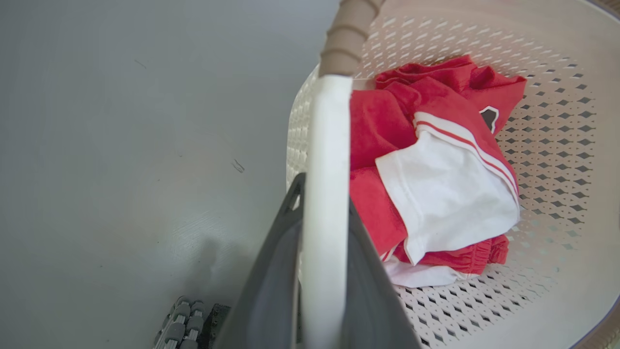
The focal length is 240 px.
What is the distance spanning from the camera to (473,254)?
20.4 centimetres

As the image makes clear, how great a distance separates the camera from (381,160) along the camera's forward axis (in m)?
0.166

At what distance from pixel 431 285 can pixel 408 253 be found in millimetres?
49

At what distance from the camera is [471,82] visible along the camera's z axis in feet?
0.674

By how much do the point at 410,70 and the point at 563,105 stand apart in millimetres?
136

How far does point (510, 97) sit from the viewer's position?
8.11 inches

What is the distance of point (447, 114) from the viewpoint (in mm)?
172

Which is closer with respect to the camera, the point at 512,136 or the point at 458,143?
the point at 458,143

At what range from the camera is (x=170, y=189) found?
0.229m

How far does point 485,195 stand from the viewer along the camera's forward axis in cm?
18.3

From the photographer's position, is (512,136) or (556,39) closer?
(556,39)

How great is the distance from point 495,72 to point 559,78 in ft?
0.168

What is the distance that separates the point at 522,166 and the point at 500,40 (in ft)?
0.406

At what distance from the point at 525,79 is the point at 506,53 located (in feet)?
0.110

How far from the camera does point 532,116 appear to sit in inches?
8.43

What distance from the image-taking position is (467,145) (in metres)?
0.168

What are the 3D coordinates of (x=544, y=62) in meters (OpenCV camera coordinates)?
(0.197, -0.087, 0.188)

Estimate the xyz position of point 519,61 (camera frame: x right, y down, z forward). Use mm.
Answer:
(182, -92, 198)

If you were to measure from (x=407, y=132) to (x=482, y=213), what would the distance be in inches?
3.72

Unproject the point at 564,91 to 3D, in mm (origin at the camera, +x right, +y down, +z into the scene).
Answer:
(217, -64, 190)
